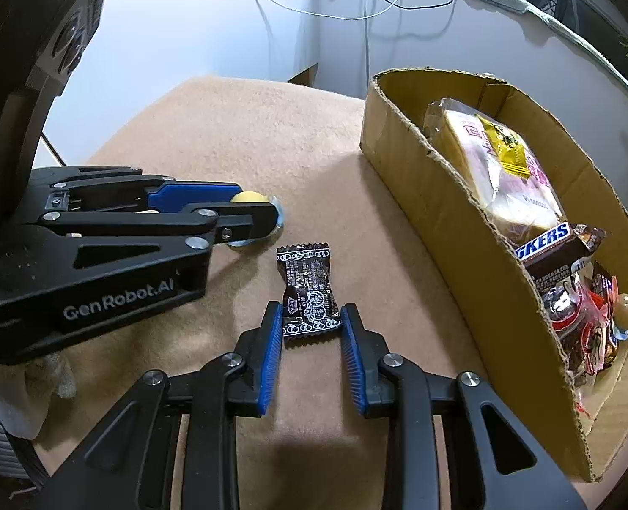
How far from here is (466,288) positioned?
0.354ft

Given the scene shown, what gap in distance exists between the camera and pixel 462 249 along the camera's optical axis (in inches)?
3.96

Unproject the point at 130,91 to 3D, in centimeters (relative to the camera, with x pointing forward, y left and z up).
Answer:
(21.8, 23.1, 20.4)

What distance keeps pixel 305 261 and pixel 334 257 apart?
0.058 ft

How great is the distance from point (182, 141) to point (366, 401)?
9.22 inches

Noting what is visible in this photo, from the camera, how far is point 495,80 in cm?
14.7

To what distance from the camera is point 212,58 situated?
0.985 ft

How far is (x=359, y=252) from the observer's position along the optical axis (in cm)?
14.3

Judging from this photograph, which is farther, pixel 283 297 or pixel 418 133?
pixel 283 297

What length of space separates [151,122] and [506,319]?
1.118ft

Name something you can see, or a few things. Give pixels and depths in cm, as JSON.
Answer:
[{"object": "black candy wrapper", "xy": [308, 293], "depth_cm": 12.6}, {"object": "cardboard box", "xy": [455, 214], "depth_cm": 9.5}]

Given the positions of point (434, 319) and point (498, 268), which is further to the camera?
point (434, 319)

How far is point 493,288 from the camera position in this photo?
0.085 m

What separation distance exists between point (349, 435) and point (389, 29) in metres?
0.676

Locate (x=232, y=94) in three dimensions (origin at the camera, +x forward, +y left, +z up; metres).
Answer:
(0.234, 0.088, 0.172)

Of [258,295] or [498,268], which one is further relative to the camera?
[258,295]

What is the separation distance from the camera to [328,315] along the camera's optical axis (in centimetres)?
12.1

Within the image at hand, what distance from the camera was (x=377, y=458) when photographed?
0.092 metres
